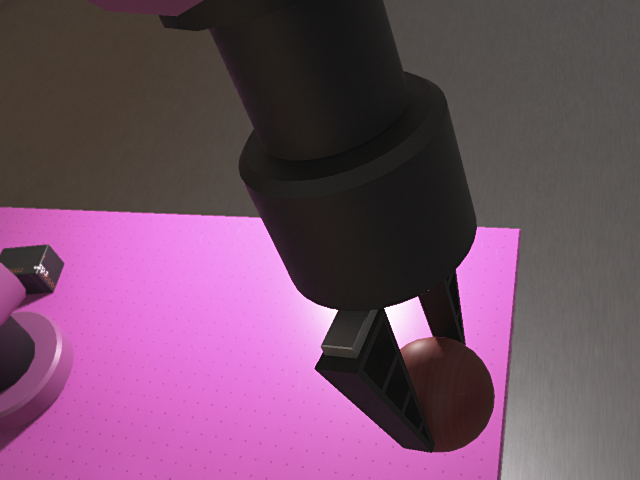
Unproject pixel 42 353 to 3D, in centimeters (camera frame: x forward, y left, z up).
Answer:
(77.4, 31.0, -12.7)

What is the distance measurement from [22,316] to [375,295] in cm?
68.0

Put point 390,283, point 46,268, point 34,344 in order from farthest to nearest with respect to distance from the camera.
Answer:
point 46,268
point 34,344
point 390,283

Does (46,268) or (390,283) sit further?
(46,268)

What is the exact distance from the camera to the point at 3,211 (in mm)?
1006

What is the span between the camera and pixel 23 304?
878 millimetres

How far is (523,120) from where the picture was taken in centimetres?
184.6

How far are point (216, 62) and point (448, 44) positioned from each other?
2.545 feet

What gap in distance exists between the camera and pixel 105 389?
0.767m

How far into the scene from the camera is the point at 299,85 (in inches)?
8.41

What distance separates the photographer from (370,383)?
260 mm

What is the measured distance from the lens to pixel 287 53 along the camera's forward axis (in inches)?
8.16

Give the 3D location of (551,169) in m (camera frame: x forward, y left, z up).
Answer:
(1.716, -0.574, 0.175)

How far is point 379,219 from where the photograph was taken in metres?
0.232

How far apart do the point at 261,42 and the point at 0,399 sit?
0.672 meters

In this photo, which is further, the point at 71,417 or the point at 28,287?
the point at 28,287

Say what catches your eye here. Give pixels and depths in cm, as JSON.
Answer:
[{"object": "box", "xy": [34, 267], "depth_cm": 85.5}]

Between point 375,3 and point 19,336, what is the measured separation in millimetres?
665
